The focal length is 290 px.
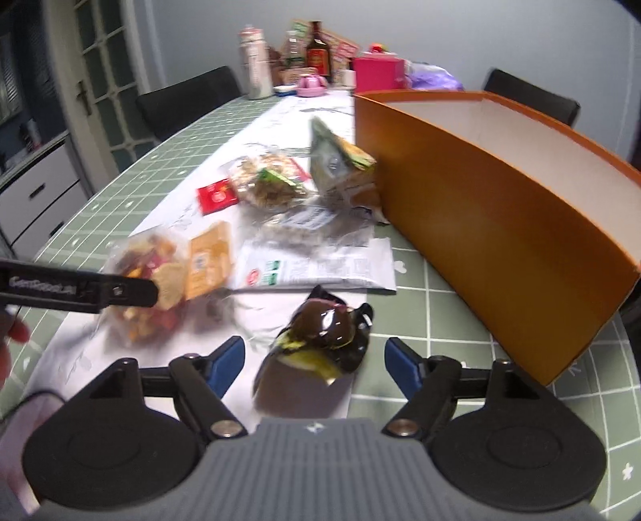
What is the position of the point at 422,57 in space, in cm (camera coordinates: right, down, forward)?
(37.0, -73.7, 79.9)

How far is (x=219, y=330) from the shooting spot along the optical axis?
8.46 inches

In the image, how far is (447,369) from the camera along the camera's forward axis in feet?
0.270

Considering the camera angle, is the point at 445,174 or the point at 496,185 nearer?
the point at 496,185

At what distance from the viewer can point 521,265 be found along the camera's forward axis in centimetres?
14.7

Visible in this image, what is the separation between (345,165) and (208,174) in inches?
10.74

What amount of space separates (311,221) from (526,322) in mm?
187

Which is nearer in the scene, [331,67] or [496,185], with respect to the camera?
[496,185]

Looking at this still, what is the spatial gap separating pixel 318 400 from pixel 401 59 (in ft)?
2.755

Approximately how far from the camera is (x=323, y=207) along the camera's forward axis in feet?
0.909

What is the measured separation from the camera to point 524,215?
0.134 m

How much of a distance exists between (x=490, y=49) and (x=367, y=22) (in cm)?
44.0

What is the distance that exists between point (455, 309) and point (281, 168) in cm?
24.9

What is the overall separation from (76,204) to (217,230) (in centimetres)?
199.2

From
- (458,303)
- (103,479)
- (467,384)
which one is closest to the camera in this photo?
(103,479)

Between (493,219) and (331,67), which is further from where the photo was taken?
(331,67)

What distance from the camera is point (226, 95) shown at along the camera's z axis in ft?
2.841

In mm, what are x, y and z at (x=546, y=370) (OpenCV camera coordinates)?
(144, 62, 138)

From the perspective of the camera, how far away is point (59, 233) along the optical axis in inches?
14.33

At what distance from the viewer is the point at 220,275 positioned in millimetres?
194

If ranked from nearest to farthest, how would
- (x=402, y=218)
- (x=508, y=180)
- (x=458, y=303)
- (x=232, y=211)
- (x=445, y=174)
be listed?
(x=508, y=180), (x=445, y=174), (x=458, y=303), (x=402, y=218), (x=232, y=211)

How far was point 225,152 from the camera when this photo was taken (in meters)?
0.485

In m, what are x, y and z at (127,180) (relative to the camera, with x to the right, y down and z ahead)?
(-0.353, -0.168, 0.467)
